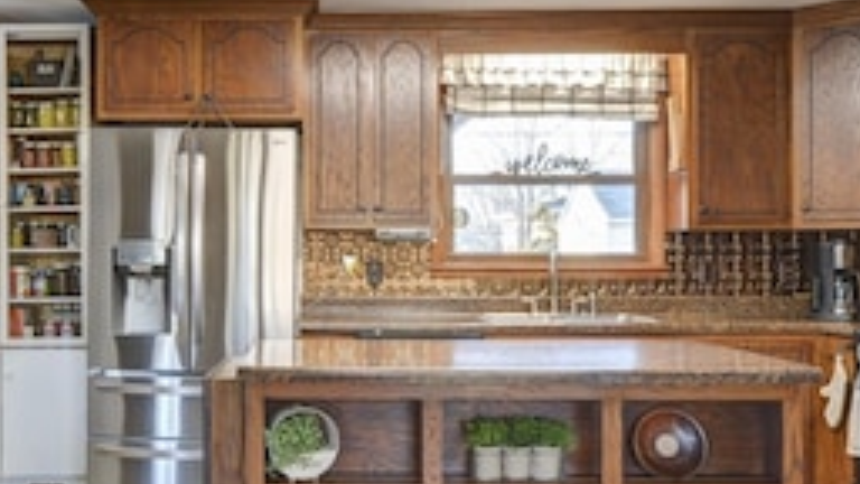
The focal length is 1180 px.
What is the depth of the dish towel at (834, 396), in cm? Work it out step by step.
Endpoints: (843, 351), (828, 429)
True span ~ 34.4 cm
Span in pixels = sqrt((843 - 828)**2 + (429 - 351)**2) = 79 px
Depth = focal length * true span / span in pixels = 1180 * 34.4 / 79 = 513.8 cm
